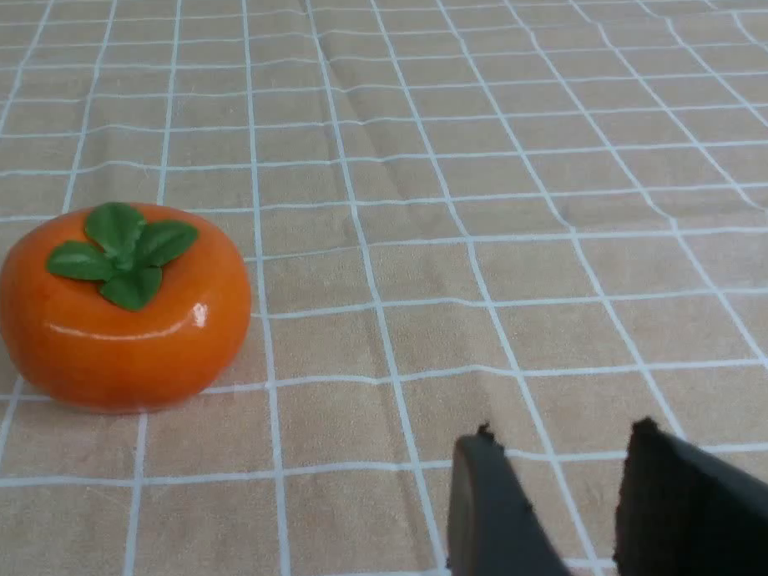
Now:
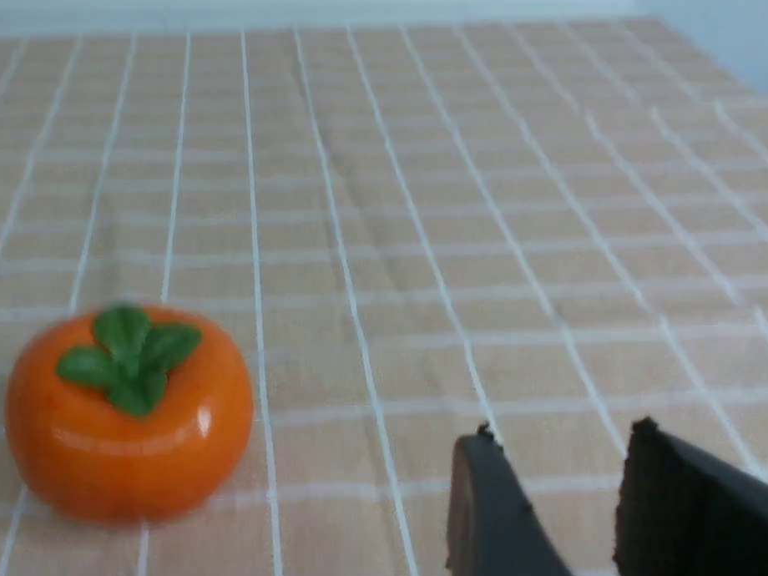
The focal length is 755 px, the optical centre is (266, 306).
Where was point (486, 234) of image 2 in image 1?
[491, 140]
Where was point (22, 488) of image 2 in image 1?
[17, 377]
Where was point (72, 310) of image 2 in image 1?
[64, 212]
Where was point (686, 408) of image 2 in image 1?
[694, 303]
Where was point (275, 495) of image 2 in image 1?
[273, 383]
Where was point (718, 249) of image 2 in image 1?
[729, 153]
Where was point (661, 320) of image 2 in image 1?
[670, 222]
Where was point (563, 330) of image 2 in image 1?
[569, 232]
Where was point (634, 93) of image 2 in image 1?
[645, 4]
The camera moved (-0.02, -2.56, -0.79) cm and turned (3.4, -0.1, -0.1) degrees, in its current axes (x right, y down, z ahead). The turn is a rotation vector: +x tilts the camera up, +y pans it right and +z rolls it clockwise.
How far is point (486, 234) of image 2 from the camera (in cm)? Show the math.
Match in image 1: (491, 140)
Lens distortion: small
Corrected for the turn = (491, 140) rotated by (-3.4, 0.1, 0.1) degrees = (490, 187)
Shift in y = 187 - 234 = -47 px
Pixels from centre = 187 - 306 = -119 px
Depth = (focal length × move down - pixels from centre × move ahead) / shift = (755 × (-2.56) - (-119) × (-0.79)) / (-47) = (-1932.8 - 94.01) / (-47) = -2026.81 / (-47) = 43.1 cm
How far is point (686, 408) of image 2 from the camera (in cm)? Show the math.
Match in image 1: (694, 303)
Lens distortion: small
Corrected for the turn = (694, 303) rotated by (-3.4, 0.1, 0.1) degrees = (696, 349)
Shift in y = 349 - 408 = -59 px
Pixels from centre = 349 - 306 = 43 px
Depth = (focal length × move down - pixels from centre × move ahead) / shift = (755 × (-2.56) - 43 × (-0.79)) / (-59) = (-1932.8 - (-33.97)) / (-59) = -1898.83 / (-59) = 32.2 cm
